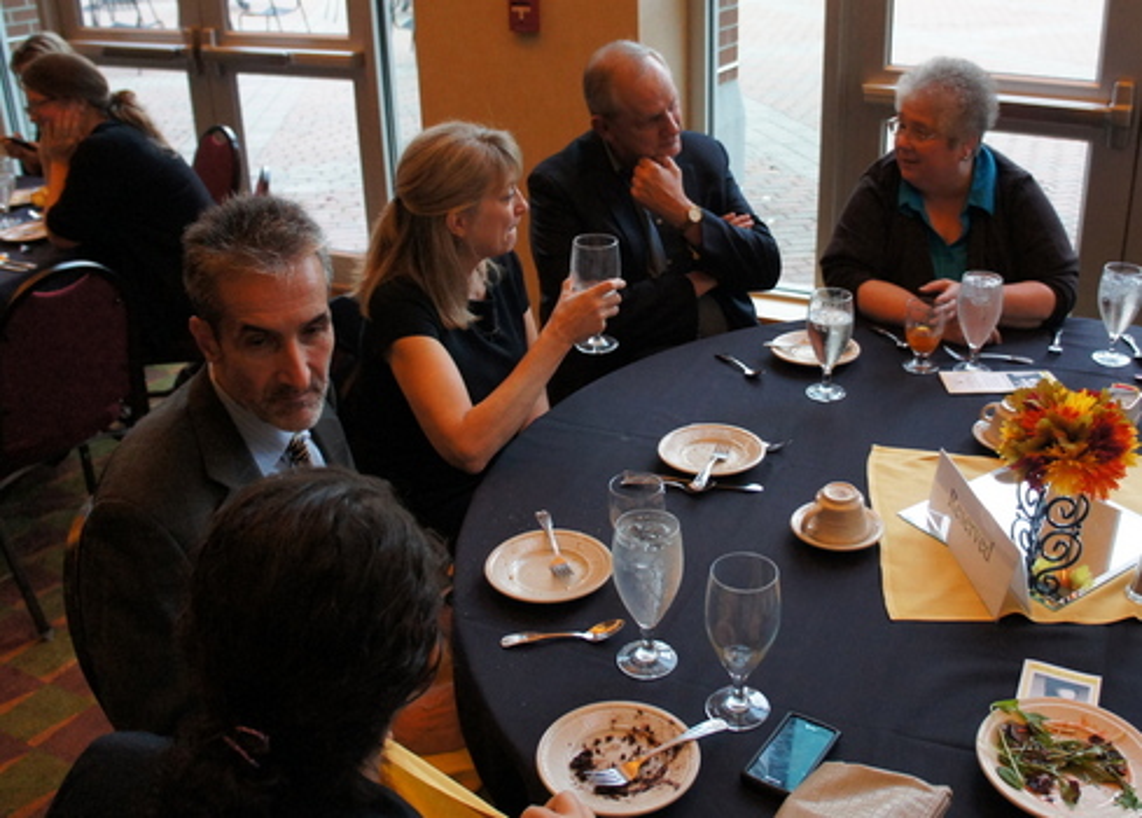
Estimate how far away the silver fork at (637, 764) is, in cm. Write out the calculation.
Edge pixels: (591, 785), (729, 724)
Real span parallel to the image plane ~ 16.8 cm
Span in pixels = sqrt((729 - 591)**2 + (785 - 724)**2) = 151 px
Focal length ~ 1130 px
Distance from the camera = focal length * real span / span in pixels = 1130 * 16.8 / 151 = 125.7 cm
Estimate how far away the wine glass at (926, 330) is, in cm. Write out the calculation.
Edge pixels: (923, 298), (917, 374)
Real span parallel to the image plane ~ 14.9 cm
Span in pixels = sqrt((923 - 917)**2 + (374 - 298)**2) = 76 px
Distance from the camera = focal length * real span / span in pixels = 1130 * 14.9 / 76 = 221.5 cm
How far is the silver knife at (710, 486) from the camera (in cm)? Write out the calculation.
Edge pixels: (663, 484), (763, 491)
Real span parallel to the image plane ~ 16.1 cm
Span in pixels = sqrt((763 - 663)**2 + (491 - 484)**2) = 100 px
Distance from the camera = focal length * real span / span in pixels = 1130 * 16.1 / 100 = 181.9 cm
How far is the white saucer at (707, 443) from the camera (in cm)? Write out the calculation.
Edge pixels: (657, 446), (766, 453)
Real span parallel to the image plane ~ 18.7 cm
Span in pixels = sqrt((766 - 657)**2 + (453 - 446)**2) = 109 px
Distance from the camera = focal length * real span / span in pixels = 1130 * 18.7 / 109 = 193.9 cm
